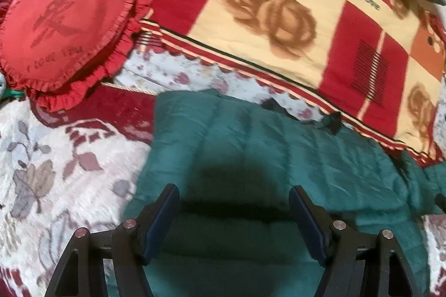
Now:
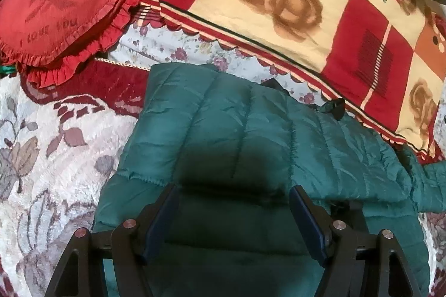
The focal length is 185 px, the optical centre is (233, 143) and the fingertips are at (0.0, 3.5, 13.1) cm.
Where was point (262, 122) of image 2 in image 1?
[260, 148]
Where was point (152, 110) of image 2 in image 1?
[163, 141]
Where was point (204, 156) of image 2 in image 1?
[209, 181]
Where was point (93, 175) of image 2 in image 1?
[112, 198]
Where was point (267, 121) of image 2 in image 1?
[265, 146]
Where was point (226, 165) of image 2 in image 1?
[230, 189]
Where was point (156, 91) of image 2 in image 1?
[165, 121]
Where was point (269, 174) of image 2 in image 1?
[267, 195]
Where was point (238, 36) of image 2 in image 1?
[237, 59]
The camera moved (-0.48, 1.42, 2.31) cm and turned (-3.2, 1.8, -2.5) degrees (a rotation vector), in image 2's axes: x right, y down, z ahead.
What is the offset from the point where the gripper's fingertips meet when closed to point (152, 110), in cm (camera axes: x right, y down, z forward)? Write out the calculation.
Match in image 1: (163, 141)
Lens distortion: too large to triangulate
Depth by eye ~ 15.9 cm
Right of the camera ~ -7.5 cm
Down from the camera ~ -3.1 cm
From the fingertips = (right, down, depth) - fingertips = (-7.5, -3.1, 15.9) - (0.0, 3.5, 13.1) = (-7.5, -6.6, 2.8) cm
Between the fingers? no
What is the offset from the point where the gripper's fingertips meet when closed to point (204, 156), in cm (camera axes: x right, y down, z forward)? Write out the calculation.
Match in image 1: (209, 181)
Lens distortion: too large to triangulate
Depth by eye ~ 14.4 cm
Right of the camera = (x - centre x) * depth / focal length = (204 - 233) * 14.4 / 185 = -2.3 cm
Down from the camera = (y - centre y) * depth / focal length = (156 - 143) * 14.4 / 185 = 1.0 cm
From the fingertips = (right, down, depth) - fingertips = (-2.3, 1.0, 14.4) - (0.0, 3.5, 13.1) = (-2.3, -2.5, 1.3) cm
Between the fingers? no
